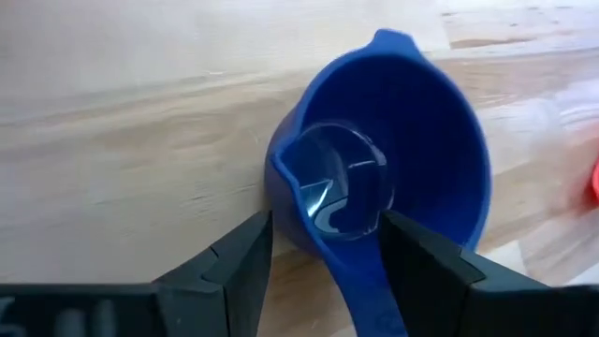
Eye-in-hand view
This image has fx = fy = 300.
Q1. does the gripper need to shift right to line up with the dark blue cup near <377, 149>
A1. Yes

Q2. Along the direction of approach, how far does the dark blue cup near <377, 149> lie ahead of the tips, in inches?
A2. 2.1 in forward.

